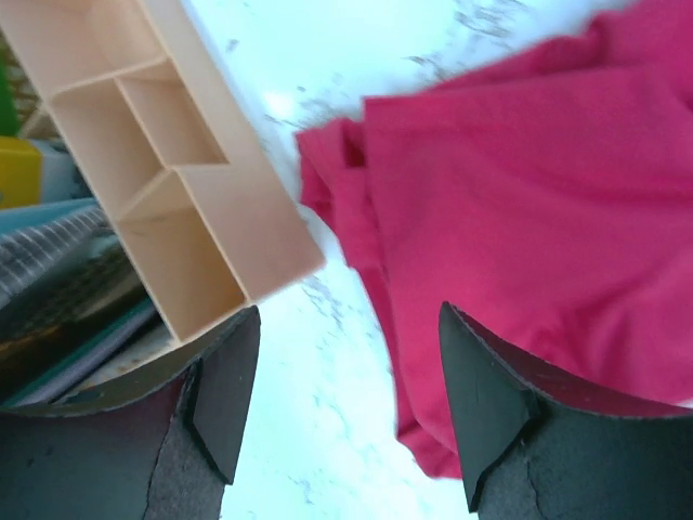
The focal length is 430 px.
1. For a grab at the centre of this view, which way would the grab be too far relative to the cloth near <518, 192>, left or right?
left
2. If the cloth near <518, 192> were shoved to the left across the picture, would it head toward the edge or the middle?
the middle
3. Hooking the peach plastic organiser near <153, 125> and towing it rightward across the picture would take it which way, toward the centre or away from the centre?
toward the centre
